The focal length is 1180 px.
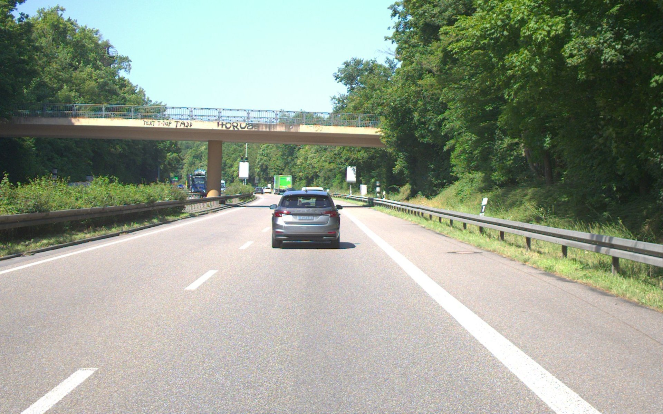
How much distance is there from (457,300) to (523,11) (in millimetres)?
10819

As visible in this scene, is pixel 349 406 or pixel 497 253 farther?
pixel 497 253

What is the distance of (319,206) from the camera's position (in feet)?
92.0

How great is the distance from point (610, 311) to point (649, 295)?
1.48 meters

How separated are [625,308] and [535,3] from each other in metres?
11.2

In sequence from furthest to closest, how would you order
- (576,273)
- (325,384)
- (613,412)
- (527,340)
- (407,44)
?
1. (407,44)
2. (576,273)
3. (527,340)
4. (325,384)
5. (613,412)

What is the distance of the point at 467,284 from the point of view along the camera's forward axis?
19276mm

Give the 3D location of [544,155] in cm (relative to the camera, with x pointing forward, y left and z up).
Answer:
(4823, -878, 194)

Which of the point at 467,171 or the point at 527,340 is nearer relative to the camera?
the point at 527,340

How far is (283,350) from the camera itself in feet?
37.3

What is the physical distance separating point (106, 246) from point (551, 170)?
90.4ft

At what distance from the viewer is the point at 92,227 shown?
118 ft

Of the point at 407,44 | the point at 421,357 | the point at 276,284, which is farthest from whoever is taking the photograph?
the point at 407,44

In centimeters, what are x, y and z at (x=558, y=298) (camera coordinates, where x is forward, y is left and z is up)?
(1676, -325, -134)

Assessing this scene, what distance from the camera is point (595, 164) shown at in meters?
34.8

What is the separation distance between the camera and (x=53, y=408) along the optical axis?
817 centimetres

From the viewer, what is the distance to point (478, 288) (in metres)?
18.2

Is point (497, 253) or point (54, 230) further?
point (54, 230)

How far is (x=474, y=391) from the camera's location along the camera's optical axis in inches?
357

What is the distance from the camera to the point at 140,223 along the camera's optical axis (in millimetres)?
42395

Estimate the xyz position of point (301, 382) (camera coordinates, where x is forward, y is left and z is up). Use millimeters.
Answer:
(9311, 215, -1403)

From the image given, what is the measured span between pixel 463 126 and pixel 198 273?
2121 inches

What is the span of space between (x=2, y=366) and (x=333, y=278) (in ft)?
33.2
